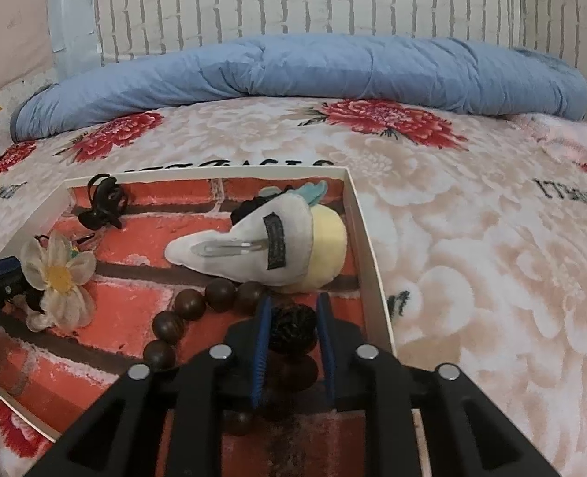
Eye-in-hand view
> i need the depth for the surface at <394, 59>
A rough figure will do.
0.49 meters.
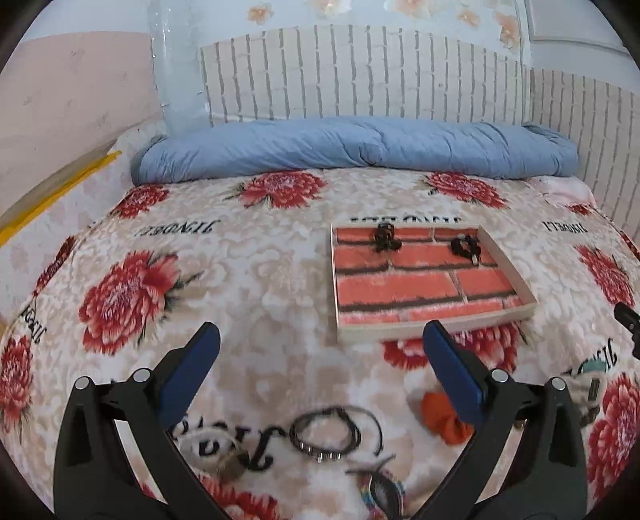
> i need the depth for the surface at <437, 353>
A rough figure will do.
0.09 meters.
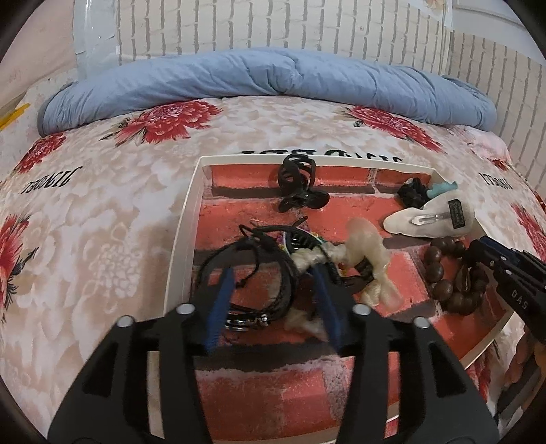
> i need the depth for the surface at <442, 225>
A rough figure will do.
0.18 meters.
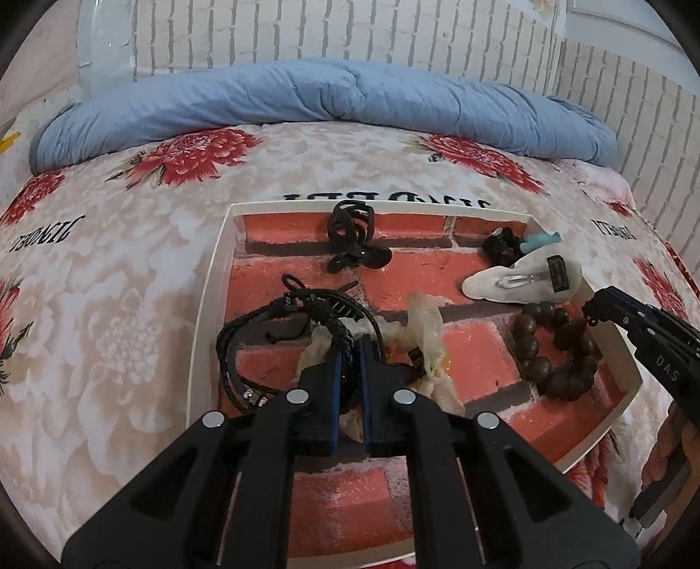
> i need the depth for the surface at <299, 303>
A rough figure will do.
0.14 meters.
